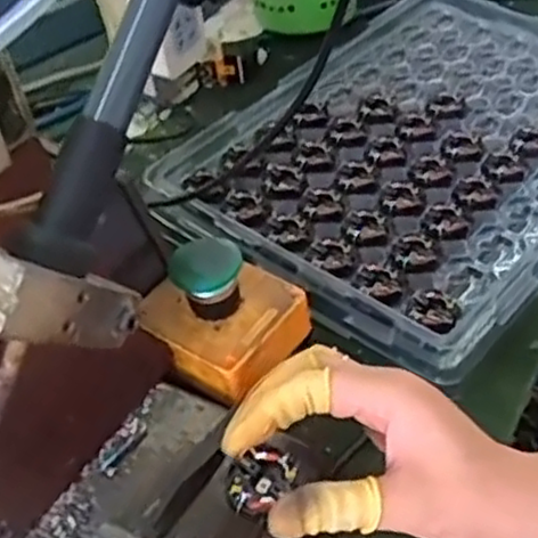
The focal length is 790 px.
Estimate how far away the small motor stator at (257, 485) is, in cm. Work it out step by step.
Opposite edges: (228, 482), (296, 481)
Actual size ~ 2.8 cm
Apparent size = sqrt((296 - 228)**2 + (482 - 481)**2) = 68 px
Depth = focal length * actual size / apparent size = 790 * 2.8 / 68 = 32.5 cm
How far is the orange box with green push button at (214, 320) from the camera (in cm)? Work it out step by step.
Opposite edges: (170, 259), (300, 346)
Actual size ~ 8.7 cm
Apparent size = sqrt((300 - 170)**2 + (346 - 259)**2) = 156 px
Depth = focal length * actual size / apparent size = 790 * 8.7 / 156 = 44.1 cm
